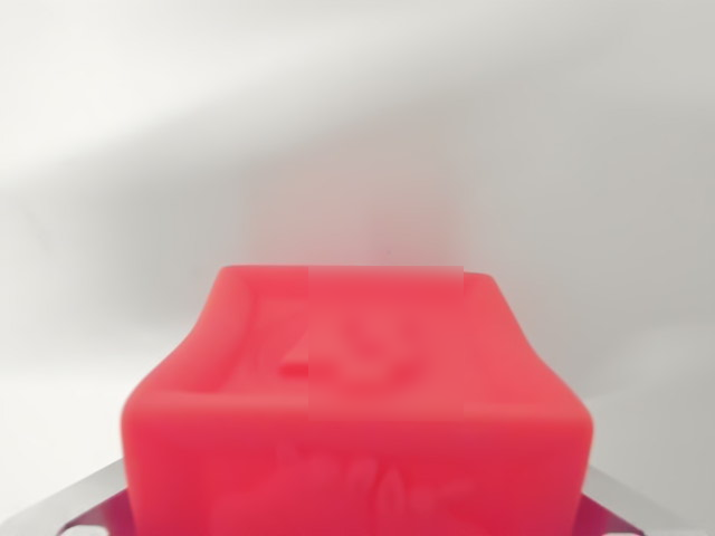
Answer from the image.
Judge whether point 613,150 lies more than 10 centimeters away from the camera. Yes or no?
Yes
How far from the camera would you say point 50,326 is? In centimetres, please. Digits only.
13.3
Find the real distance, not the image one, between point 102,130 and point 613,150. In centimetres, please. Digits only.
10.8
